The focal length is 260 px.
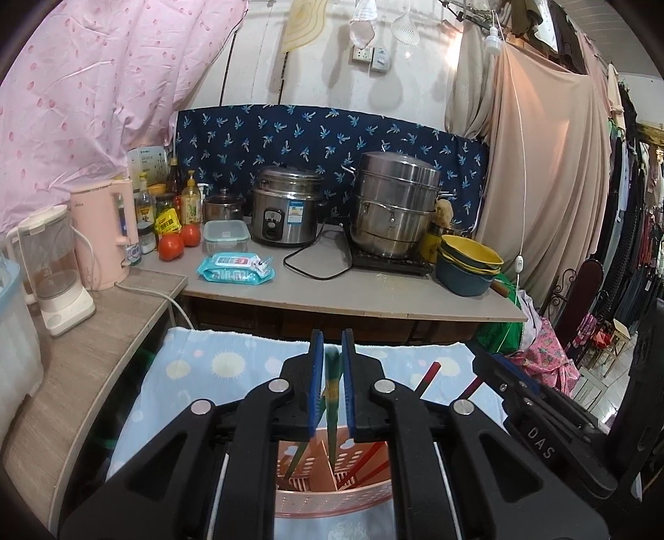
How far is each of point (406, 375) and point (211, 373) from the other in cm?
36.4

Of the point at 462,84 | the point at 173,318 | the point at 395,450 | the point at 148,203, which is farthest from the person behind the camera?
the point at 462,84

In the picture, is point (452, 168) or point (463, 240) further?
point (452, 168)

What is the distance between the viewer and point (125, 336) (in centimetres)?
34.2

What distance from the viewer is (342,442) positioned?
219 millimetres

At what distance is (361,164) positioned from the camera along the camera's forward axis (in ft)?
2.558

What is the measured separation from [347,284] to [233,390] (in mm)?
440

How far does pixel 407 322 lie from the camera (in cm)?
79.0

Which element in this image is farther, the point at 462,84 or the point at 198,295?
the point at 462,84

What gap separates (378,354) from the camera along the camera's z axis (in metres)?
0.512

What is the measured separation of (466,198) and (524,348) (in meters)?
0.703

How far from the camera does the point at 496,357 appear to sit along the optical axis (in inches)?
5.96

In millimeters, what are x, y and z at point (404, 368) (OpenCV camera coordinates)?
(146, 201, 480)

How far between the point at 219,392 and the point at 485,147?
134.5 centimetres

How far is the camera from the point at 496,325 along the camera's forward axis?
85.5cm

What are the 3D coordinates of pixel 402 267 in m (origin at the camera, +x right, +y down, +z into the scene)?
(0.229, -0.007, 0.814)

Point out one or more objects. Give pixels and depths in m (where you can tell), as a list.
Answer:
- green chopstick (332, 399)
- stacked steel steamer pot (394, 204): 0.735 m
- pink kettle (108, 233)
- wipes pack (235, 268): 0.619 m
- clear lidded box (226, 235)
- light blue cloth (233, 357): 0.424 m

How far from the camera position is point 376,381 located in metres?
0.079
